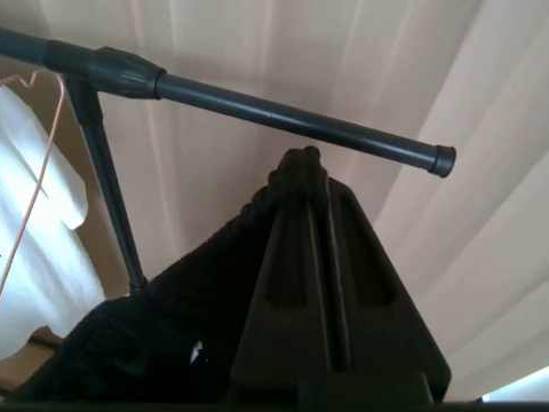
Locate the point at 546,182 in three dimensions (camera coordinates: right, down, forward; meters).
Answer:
(0.432, -0.037, 0.575)

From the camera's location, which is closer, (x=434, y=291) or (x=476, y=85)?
(x=476, y=85)

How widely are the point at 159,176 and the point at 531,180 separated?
0.710m

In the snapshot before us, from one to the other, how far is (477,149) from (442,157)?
372 millimetres

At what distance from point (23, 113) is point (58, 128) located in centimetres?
10.4

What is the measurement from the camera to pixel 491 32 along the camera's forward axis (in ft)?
1.426

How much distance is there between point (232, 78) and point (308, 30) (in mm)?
147

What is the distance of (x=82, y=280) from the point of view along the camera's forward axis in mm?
910

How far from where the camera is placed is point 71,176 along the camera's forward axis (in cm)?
71.6

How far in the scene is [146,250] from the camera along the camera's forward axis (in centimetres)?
102.8

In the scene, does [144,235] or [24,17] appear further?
[144,235]

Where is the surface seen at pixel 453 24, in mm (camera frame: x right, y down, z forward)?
(218, -222, 444)

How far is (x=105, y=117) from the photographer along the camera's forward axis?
69.8 cm

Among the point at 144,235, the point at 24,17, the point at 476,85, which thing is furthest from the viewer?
the point at 144,235

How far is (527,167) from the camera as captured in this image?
563 millimetres

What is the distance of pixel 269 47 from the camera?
1.770 ft

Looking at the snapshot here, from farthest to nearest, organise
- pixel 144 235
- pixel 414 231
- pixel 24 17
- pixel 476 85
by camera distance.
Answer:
pixel 144 235 > pixel 414 231 > pixel 24 17 > pixel 476 85

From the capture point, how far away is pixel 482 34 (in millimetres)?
438

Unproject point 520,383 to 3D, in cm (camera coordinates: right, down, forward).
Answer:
(72.2, 52.2, 106.3)

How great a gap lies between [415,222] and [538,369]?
0.698 metres

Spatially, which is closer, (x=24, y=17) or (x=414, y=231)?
(x=24, y=17)

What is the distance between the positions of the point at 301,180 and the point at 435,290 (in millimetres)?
849

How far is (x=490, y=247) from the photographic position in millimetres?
715
